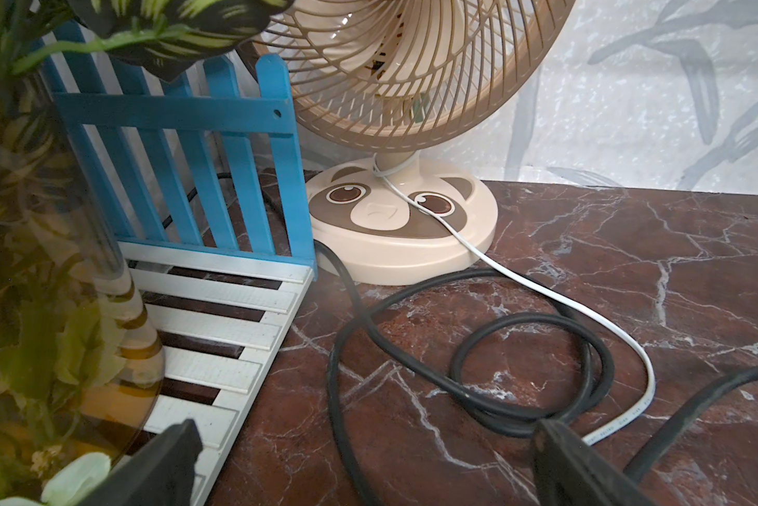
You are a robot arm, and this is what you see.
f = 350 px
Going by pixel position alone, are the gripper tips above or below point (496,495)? above
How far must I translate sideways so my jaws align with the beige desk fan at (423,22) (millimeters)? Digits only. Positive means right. 41
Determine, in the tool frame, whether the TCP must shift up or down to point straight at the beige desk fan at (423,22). up
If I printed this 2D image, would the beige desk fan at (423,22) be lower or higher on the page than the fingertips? higher
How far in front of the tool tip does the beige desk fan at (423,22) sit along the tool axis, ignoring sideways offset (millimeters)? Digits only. 217
